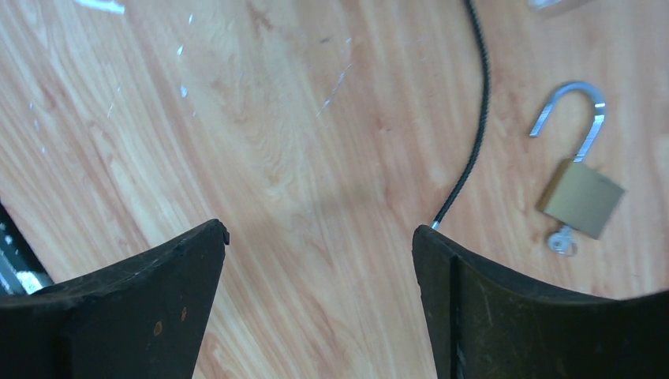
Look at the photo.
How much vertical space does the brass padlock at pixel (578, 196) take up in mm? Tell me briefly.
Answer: Its top is 15mm up.
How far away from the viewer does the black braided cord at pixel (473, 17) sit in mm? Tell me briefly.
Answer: I'd estimate 253mm.
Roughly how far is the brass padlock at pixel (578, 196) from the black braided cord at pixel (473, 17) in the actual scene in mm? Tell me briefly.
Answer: Somewhere around 175mm.
